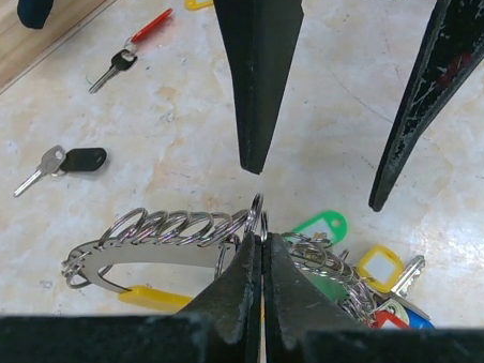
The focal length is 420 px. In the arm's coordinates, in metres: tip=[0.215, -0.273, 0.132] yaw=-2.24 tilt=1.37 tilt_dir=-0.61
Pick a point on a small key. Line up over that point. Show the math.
Small key: pixel (124, 59)
Spot straight below the gripper: (319, 313)
Gap right in the image ≈ -0.161 m
Gap up in the image ≈ 0.228 m
Image right, in the arm's axes = (cos(yaw), sin(yaw)) = (cos(-2.24), sin(-2.24)) = (-0.620, -0.784)
Image up, in the arm's axes = (-sin(yaw), cos(yaw)) = (0.784, -0.620)
Move = gap right · image right + gap up · image up = -0.161 · (-0.620, -0.784) + 0.228 · (0.784, -0.620) = (0.279, -0.015) m
New position = tip + move = (0.215, -0.273) + (0.279, -0.015) = (0.494, -0.288) m
Length of the move = √(0.279² + (-0.015)²) = 0.279 m
Lined up already (within 0.02 m)? 0.279 ≥ 0.02, so no
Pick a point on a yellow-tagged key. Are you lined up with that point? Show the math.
Yellow-tagged key: pixel (198, 0)
Spot straight below the gripper: (319, 313)
Gap right in the image ≈ -0.096 m
Gap up in the image ≈ 0.290 m
Image right, in the arm's axes = (cos(yaw), sin(yaw)) = (cos(-2.24), sin(-2.24)) = (-0.620, -0.784)
Image up, in the arm's axes = (-sin(yaw), cos(yaw)) = (0.784, -0.620)
Move = gap right · image right + gap up · image up = -0.096 · (-0.620, -0.784) + 0.290 · (0.784, -0.620) = (0.287, -0.105) m
New position = tip + move = (0.215, -0.273) + (0.287, -0.105) = (0.502, -0.378) m
Length of the move = √(0.287² + (-0.105)²) = 0.306 m
Lined up (within 0.02 m)? 0.306 ≥ 0.02, so no
